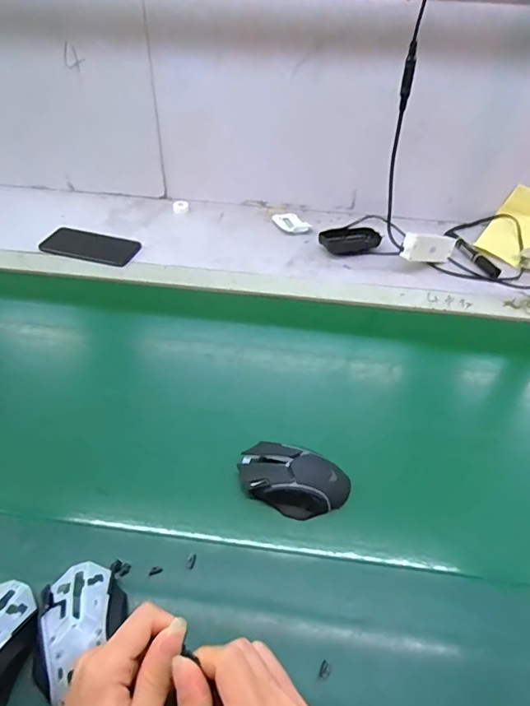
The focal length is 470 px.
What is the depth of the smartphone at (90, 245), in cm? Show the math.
Edges: (44, 239), (135, 256)
True size across the line of sight ≈ 15.9 cm
Size in the image = √((135 − 44)² + (256 − 239)²) = 93 px
Distance from the camera = focal length × true size ÷ size in the image = 470 × 15.9 ÷ 93 = 80.4 cm
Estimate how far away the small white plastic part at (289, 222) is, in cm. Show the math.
Edges: (274, 224), (310, 224)
True size across the line of sight ≈ 6.9 cm
Size in the image = 310 − 274 = 36 px
Distance from the camera = focal length × true size ÷ size in the image = 470 × 6.9 ÷ 36 = 90.1 cm
